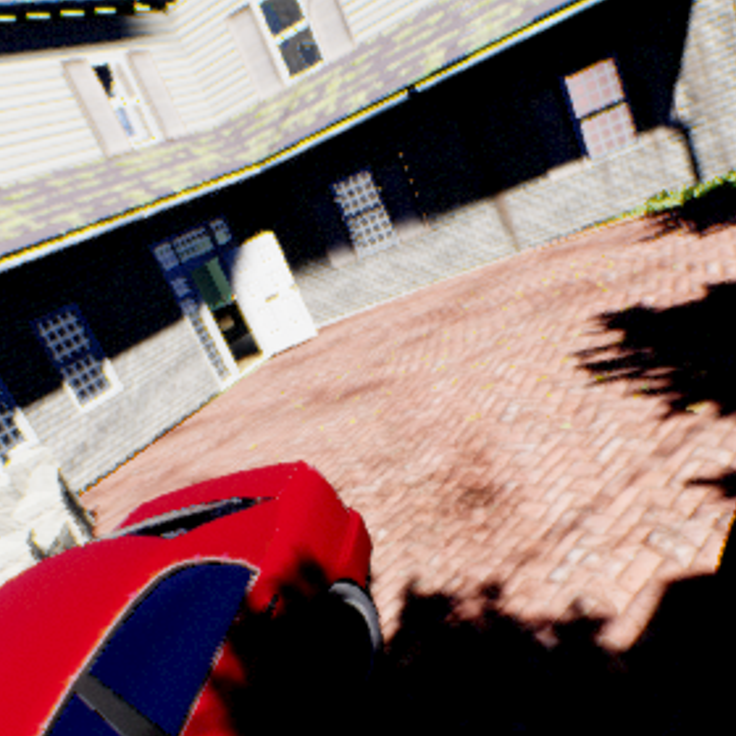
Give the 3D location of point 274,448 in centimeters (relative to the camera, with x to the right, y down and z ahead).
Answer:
(-106, 97, 961)

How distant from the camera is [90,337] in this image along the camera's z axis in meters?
14.2

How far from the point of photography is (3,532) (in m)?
10.7

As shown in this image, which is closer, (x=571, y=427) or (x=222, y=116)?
(x=571, y=427)

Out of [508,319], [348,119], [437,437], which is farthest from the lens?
[348,119]

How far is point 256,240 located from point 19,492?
8476mm

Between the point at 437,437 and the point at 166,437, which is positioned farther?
the point at 166,437

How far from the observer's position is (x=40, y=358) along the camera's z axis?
1335cm

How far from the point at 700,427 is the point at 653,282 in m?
4.03

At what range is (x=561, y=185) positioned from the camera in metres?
16.1

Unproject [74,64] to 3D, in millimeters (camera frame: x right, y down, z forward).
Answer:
(-4978, -5004, 15623)

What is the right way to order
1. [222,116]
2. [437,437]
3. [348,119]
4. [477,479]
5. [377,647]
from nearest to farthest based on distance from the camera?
[377,647], [477,479], [437,437], [348,119], [222,116]

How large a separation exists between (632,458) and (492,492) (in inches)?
40.1

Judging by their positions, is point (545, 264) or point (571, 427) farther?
point (545, 264)

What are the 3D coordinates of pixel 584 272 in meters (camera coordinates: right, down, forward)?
(2.95, -1.21, 11.69)

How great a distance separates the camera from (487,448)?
22.5 ft

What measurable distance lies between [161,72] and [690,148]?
1004cm

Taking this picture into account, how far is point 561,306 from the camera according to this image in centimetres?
1025

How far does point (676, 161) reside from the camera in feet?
49.7

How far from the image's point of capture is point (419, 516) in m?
6.23

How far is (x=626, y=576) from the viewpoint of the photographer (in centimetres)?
472

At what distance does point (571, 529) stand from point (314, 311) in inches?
569

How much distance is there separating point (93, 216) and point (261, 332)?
16.6ft
